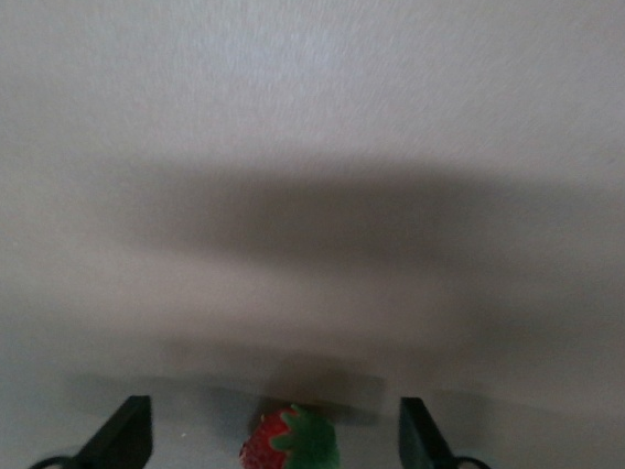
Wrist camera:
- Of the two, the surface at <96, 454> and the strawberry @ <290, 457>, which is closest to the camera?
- The surface at <96, 454> is the nearer one.
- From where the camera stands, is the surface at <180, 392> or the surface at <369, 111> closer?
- It looks like the surface at <369, 111> is nearer.
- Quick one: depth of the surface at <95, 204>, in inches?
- The depth is 5.4 inches.
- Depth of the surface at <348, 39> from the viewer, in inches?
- 4.8 inches or so.
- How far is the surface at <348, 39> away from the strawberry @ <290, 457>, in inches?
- roughly 5.1 inches
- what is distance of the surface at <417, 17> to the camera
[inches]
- It's 4.8 inches away.
